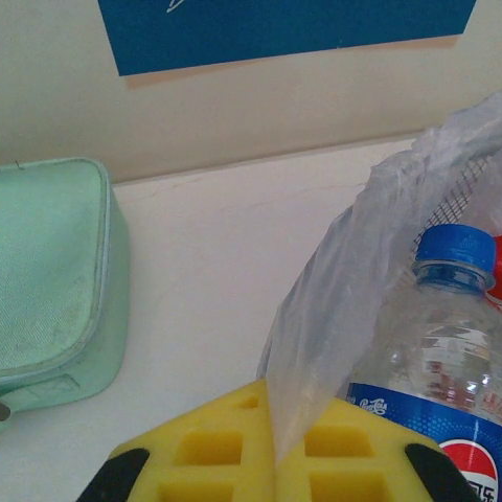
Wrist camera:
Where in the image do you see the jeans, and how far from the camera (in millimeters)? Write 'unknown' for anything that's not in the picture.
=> unknown
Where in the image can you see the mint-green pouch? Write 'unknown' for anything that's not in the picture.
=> (19, 272)
